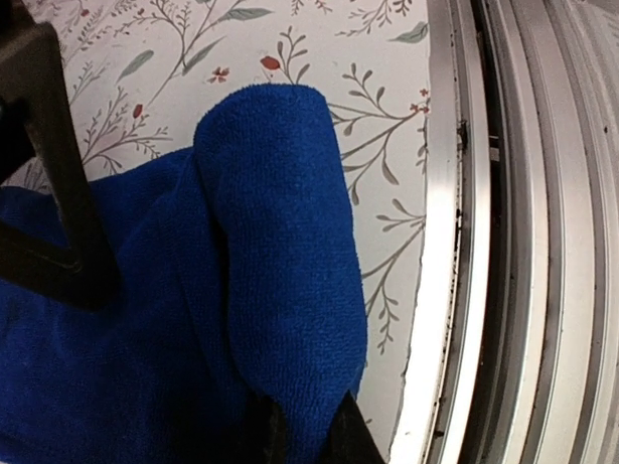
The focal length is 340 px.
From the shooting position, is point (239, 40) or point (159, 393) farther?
point (239, 40)

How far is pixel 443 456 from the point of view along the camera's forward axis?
0.122m

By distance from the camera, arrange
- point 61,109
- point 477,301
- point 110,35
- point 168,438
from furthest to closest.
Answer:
point 110,35 → point 477,301 → point 168,438 → point 61,109

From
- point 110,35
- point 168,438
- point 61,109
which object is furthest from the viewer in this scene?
point 110,35

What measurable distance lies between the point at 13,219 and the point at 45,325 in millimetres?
54

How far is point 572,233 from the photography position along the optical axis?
0.124 m

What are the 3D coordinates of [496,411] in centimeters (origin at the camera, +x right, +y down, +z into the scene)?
(8.0, 7.7, 11.9)

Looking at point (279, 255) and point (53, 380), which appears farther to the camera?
point (53, 380)

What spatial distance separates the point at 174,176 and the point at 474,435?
0.563 ft

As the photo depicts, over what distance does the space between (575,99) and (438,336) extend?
150 mm

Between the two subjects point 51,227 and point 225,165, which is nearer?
point 225,165

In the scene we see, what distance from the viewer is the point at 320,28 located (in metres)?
0.156

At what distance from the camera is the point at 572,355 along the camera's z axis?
0.365ft

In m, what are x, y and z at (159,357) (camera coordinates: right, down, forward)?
(-0.055, 0.046, 0.112)

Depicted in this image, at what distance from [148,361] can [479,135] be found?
0.599 ft

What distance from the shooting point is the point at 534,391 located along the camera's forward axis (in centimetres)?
11.0

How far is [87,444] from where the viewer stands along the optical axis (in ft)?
0.352

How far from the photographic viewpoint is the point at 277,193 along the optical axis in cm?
8.8

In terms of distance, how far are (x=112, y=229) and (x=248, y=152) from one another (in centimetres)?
7.7

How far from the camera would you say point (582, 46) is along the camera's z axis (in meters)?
0.149

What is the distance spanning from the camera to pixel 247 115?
0.091 metres

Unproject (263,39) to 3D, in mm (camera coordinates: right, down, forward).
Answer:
(-24, -98, 156)

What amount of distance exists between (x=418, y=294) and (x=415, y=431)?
56mm
